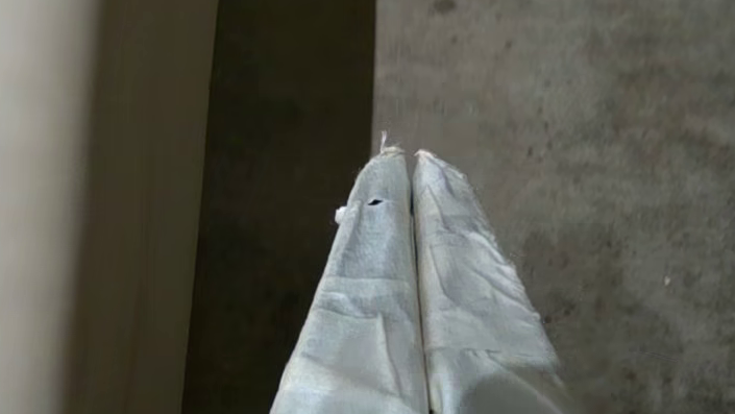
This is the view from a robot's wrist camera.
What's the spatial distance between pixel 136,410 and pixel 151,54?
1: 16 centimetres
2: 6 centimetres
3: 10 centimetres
1
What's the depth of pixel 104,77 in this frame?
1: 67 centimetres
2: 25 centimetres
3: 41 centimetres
2
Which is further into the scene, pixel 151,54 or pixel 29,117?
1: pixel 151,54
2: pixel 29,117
1
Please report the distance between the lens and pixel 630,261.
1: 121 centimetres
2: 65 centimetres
2
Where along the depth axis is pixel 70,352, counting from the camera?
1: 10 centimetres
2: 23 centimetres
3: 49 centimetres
2
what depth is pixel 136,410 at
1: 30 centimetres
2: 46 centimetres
1
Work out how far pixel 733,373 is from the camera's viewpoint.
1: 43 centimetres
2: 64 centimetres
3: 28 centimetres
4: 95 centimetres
2
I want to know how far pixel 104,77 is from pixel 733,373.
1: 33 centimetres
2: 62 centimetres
2
